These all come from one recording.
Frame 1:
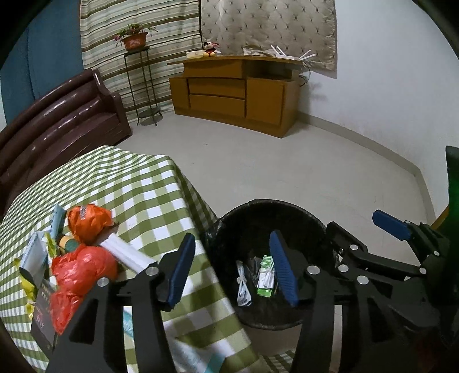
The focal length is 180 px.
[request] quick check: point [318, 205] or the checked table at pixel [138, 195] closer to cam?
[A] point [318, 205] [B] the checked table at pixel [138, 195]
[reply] [B]
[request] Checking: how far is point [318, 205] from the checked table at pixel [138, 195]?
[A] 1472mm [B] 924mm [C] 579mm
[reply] [B]
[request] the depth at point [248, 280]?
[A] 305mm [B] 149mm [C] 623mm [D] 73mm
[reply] [A]
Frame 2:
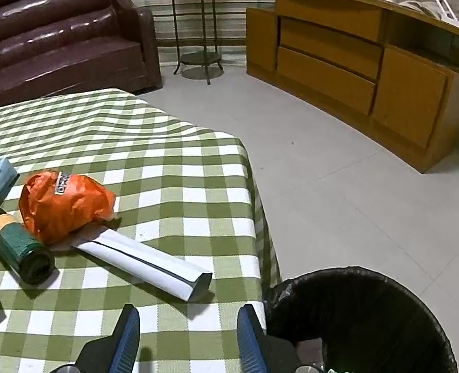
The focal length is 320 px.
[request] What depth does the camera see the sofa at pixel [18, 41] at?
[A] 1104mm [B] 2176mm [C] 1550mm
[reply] [C]
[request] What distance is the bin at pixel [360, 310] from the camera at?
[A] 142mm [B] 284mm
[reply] [B]
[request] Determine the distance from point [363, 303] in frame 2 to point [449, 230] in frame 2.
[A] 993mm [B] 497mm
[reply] [A]
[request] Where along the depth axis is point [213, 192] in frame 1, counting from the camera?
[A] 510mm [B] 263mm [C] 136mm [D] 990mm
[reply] [D]
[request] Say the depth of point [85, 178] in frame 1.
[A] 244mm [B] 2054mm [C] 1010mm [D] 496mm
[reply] [A]
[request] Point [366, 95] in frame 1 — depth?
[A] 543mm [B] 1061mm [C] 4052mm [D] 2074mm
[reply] [B]
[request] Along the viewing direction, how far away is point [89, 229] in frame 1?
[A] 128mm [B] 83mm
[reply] [A]
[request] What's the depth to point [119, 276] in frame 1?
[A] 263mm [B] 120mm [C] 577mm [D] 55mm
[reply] [B]
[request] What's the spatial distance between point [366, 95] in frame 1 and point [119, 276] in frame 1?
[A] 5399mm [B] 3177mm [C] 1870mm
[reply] [C]
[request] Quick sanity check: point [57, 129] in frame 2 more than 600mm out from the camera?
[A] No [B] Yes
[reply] [A]
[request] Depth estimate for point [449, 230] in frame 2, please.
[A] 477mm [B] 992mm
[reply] [B]
